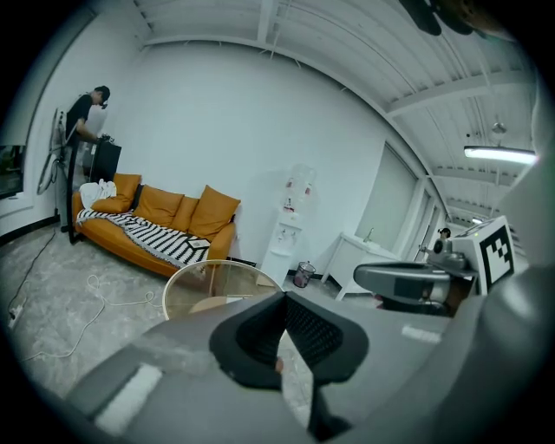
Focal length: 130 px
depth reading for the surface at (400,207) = 190 centimeters.
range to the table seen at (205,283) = 75 centimeters.
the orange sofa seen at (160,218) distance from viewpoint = 93 centimeters.
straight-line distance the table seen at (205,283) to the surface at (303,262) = 113 centimeters.
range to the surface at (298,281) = 148 centimeters.
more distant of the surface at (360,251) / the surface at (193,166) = The surface at (360,251).
